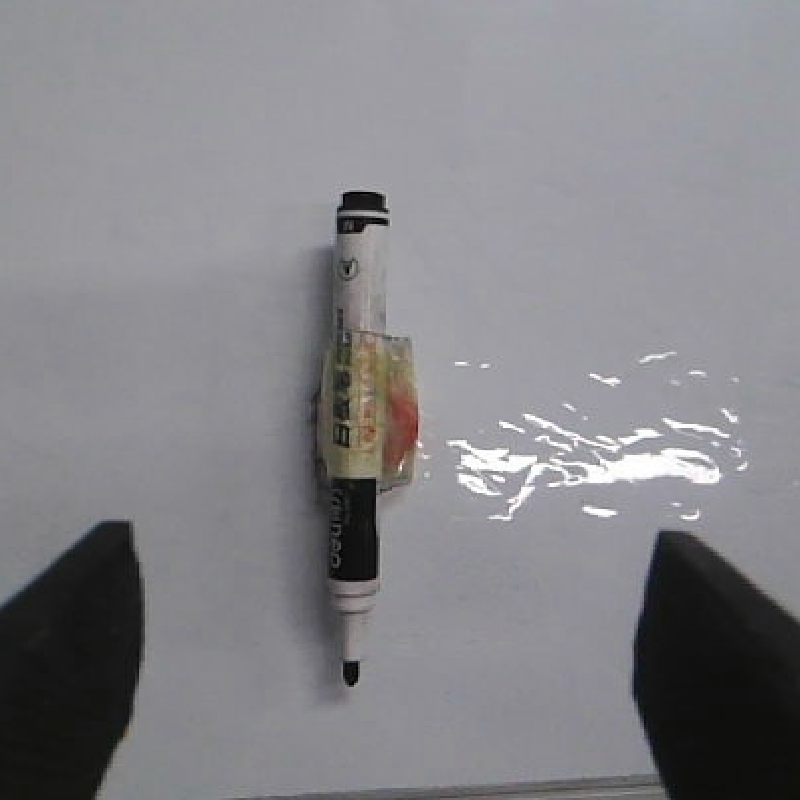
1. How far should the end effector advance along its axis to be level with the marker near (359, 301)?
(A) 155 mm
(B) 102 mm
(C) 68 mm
A
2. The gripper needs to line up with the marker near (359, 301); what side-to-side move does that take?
7 mm left
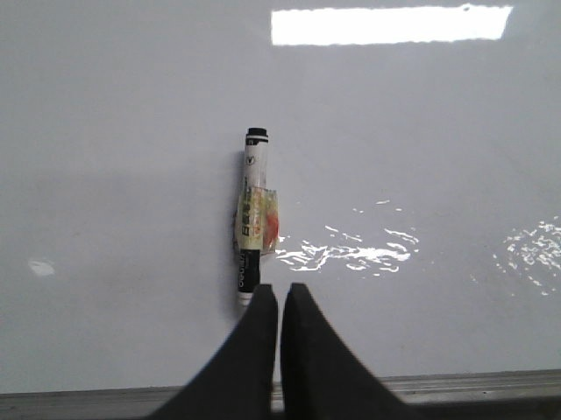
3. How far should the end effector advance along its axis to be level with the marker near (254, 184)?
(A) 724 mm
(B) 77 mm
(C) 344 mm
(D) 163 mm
D
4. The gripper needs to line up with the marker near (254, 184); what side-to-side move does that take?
14 mm left
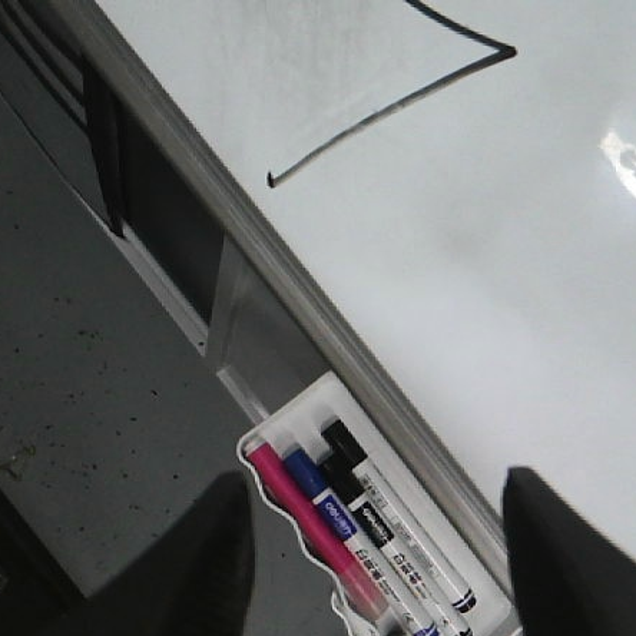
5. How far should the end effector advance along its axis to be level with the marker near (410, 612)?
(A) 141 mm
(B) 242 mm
B
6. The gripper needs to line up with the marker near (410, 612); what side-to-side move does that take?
18 mm right
